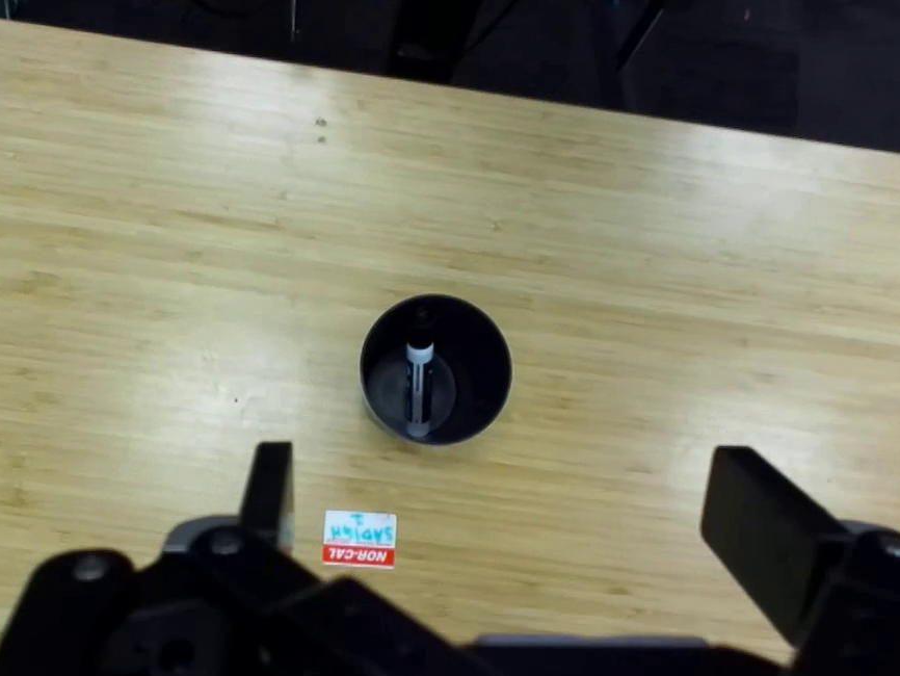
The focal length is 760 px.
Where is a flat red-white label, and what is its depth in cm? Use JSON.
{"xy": [359, 540], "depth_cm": 54.7}
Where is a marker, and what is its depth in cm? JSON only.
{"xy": [418, 391], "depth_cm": 50.2}
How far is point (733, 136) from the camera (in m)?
0.60
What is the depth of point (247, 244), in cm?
56.8
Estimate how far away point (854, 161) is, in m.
0.60
